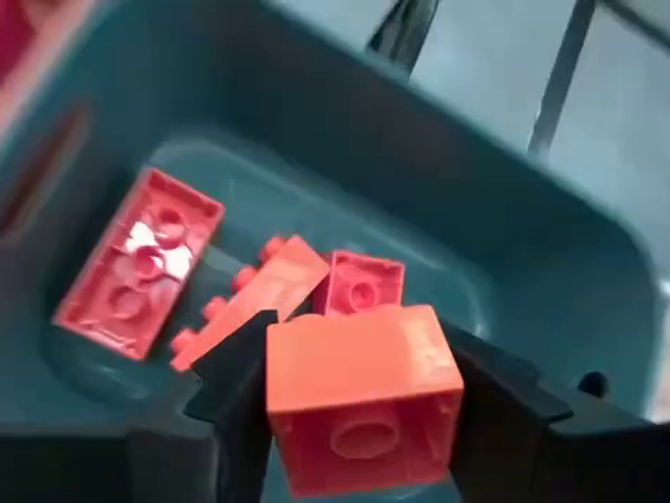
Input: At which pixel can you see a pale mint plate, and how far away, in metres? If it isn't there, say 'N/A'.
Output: N/A
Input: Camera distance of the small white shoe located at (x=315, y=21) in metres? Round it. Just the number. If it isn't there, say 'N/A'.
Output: N/A
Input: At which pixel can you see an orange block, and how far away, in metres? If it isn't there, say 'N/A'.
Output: (x=363, y=391), 0.07 m
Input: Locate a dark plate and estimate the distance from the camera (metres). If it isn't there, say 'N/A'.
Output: N/A
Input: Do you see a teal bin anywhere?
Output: Yes
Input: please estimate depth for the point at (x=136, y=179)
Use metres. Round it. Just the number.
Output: 0.19
